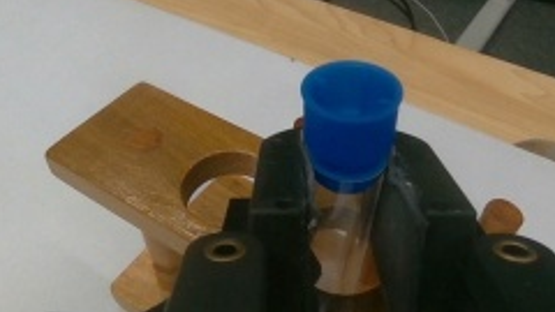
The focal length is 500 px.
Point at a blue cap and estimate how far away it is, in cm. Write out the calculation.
Position in the image: (350, 88)
Endpoints: (351, 61), (351, 190)
Size in pixels = 190 - 61 = 129 px
Actual size ≈ 2.0 cm
Depth = focal length · actual size / size in pixels = 500 · 2.0 / 129 = 7.8 cm
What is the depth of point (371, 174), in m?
0.077
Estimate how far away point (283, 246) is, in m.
0.075
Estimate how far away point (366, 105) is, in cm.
7.1
